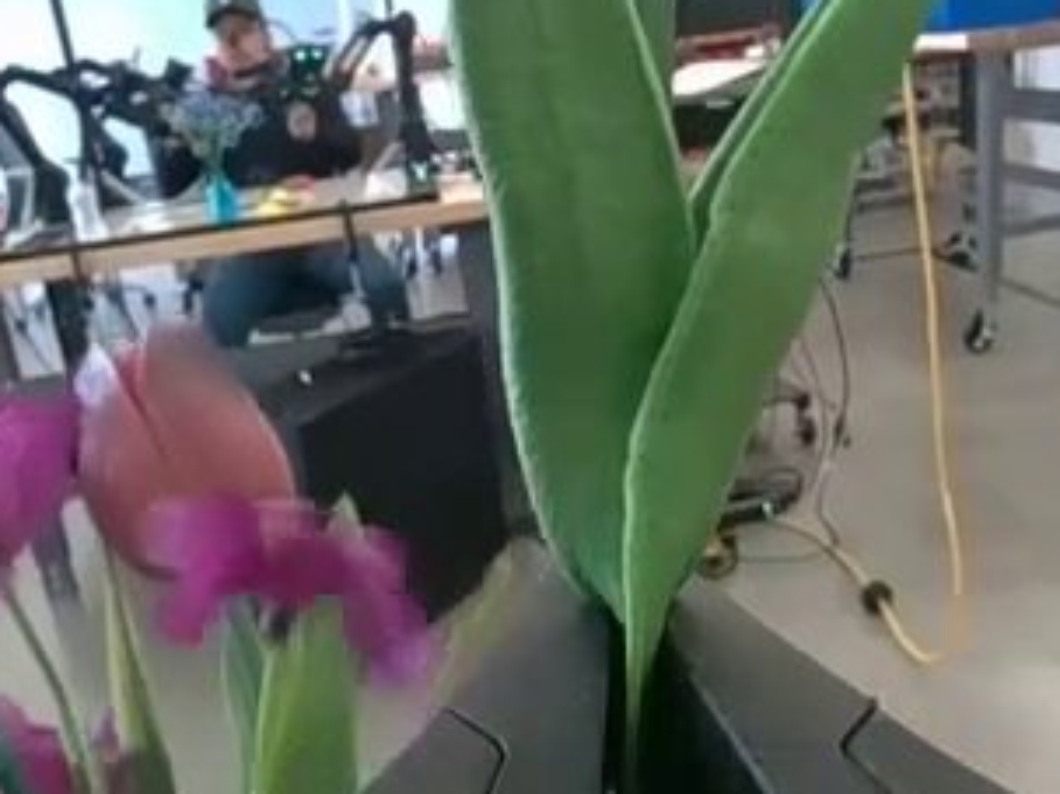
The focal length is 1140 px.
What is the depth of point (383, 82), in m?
2.870
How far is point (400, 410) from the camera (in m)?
2.229
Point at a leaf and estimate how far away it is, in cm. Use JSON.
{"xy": [564, 103], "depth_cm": 9.0}
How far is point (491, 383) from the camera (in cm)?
250.0
